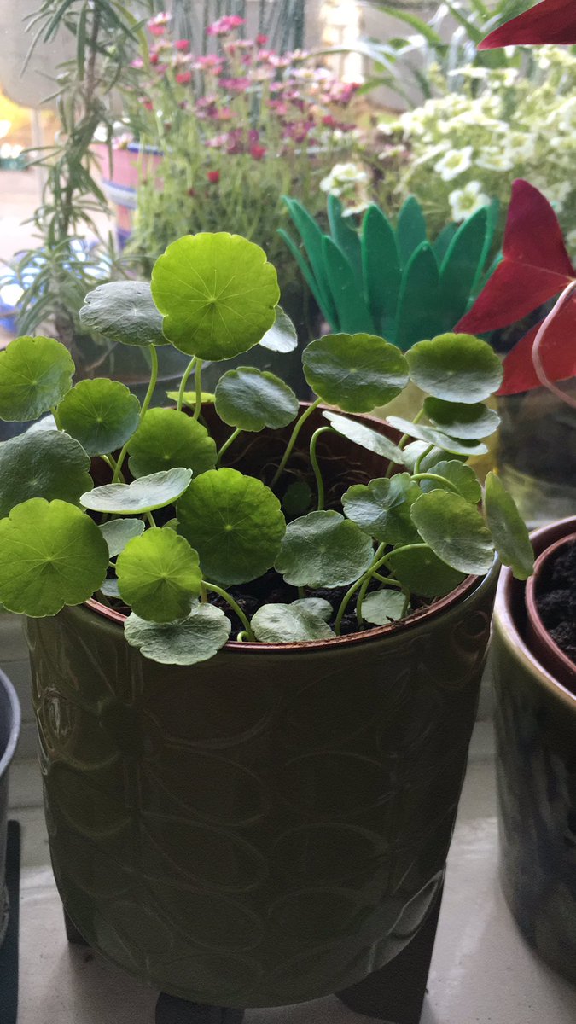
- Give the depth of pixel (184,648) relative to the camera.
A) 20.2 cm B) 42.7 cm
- B
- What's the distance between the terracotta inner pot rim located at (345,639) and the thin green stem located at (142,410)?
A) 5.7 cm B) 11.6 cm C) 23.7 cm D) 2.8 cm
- B
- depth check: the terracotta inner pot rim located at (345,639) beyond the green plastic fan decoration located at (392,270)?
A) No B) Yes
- A
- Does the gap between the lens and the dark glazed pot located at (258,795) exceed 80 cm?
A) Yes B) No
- B
